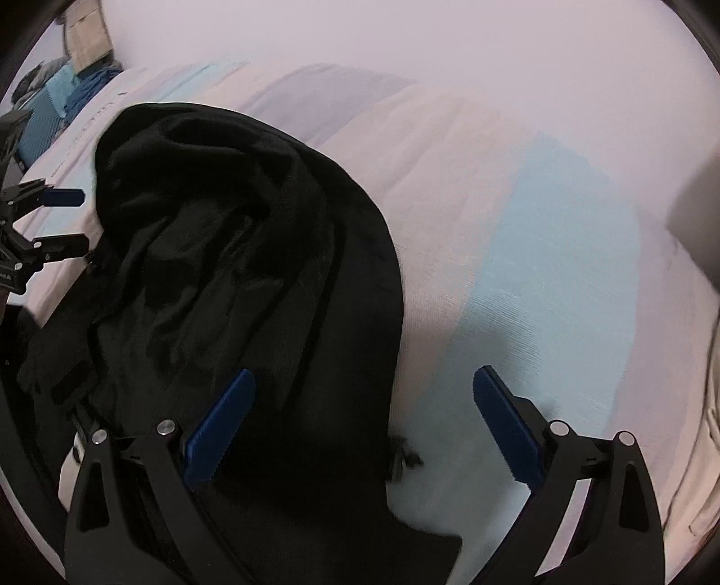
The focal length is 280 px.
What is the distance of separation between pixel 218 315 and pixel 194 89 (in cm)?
42.8

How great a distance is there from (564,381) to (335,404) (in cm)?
14.6

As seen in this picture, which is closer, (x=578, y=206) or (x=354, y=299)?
(x=354, y=299)

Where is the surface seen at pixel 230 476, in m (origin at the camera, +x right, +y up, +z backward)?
(-0.063, -0.086, -0.098)

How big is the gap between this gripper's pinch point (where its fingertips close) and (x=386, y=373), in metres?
0.016

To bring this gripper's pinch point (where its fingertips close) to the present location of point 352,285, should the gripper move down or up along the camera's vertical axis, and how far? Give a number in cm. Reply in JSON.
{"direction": "up", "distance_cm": 4.1}

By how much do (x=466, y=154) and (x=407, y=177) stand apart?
0.216 ft

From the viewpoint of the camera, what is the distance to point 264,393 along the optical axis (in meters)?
0.117

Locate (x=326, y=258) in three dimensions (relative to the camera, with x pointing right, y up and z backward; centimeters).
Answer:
(-2.0, 1.9, -14.7)

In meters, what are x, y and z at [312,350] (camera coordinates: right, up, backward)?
(-0.025, -0.028, -0.131)

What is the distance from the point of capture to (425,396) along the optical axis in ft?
0.461

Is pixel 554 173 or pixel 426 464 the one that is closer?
pixel 426 464

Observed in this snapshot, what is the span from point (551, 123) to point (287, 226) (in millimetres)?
325

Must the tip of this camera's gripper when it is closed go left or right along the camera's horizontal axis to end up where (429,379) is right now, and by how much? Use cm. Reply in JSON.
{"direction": "right", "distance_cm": 3.5}

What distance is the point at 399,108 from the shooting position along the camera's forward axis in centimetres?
23.4

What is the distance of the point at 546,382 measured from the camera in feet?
0.462

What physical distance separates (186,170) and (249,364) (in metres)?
0.106

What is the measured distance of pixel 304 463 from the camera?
11.2 cm

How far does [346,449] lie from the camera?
119 mm

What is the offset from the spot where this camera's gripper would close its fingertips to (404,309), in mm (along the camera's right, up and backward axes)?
(22, 27, -29)

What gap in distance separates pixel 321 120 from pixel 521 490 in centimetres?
33.5

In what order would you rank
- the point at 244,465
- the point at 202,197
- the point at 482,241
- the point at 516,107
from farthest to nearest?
the point at 516,107
the point at 482,241
the point at 202,197
the point at 244,465

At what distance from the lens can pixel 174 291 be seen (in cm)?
13.4

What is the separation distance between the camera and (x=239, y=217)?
0.140 m

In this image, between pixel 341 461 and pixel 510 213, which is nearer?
pixel 341 461

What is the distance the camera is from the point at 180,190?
0.411 ft

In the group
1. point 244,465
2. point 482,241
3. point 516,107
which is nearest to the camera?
point 244,465
